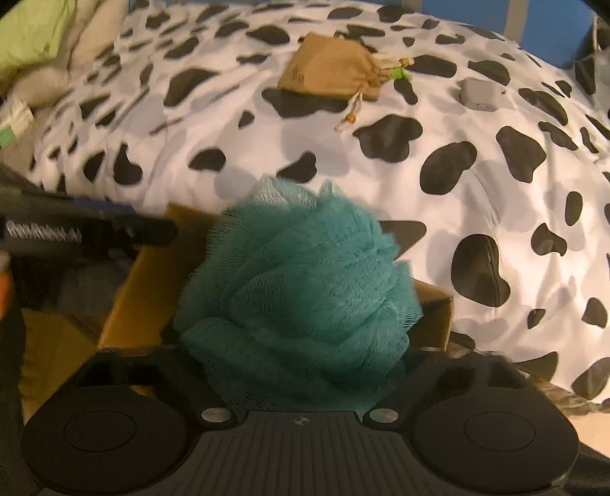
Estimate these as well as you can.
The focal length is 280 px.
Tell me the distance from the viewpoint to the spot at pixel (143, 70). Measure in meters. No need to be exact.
About 0.39m from the camera.
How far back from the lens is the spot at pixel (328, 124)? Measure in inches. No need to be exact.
It's 11in away.
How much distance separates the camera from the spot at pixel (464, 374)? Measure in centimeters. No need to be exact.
7cm.
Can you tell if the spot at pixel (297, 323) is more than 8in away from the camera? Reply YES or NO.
NO
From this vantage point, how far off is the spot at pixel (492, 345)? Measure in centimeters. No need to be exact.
Approximately 24cm.
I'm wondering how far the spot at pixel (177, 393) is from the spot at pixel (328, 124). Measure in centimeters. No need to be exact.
roughly 29cm
